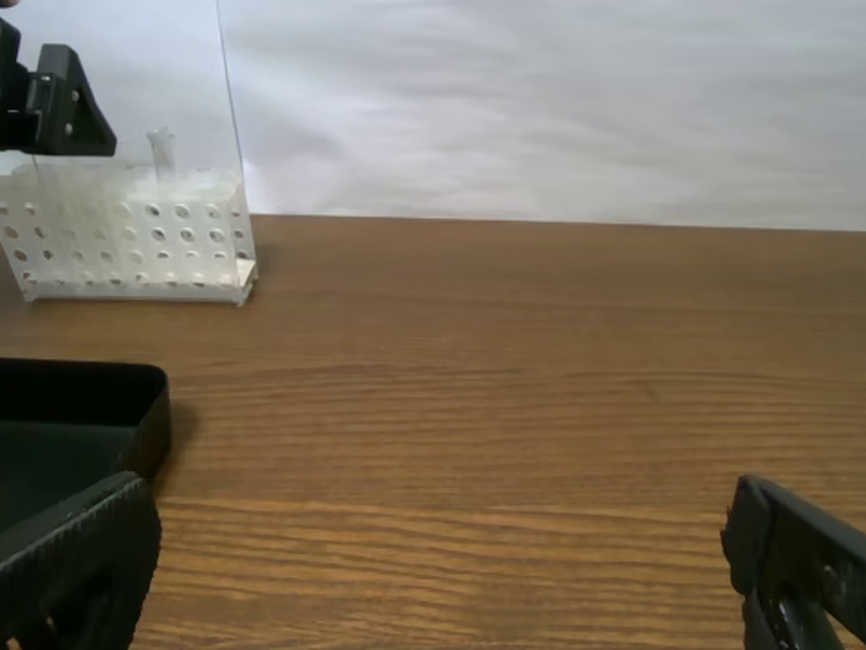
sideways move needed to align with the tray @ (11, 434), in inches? left by 10.2
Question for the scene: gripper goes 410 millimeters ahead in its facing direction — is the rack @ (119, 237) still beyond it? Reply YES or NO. NO
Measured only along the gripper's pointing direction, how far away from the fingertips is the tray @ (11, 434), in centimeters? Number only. 16.3
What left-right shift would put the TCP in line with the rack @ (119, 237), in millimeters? left by 262
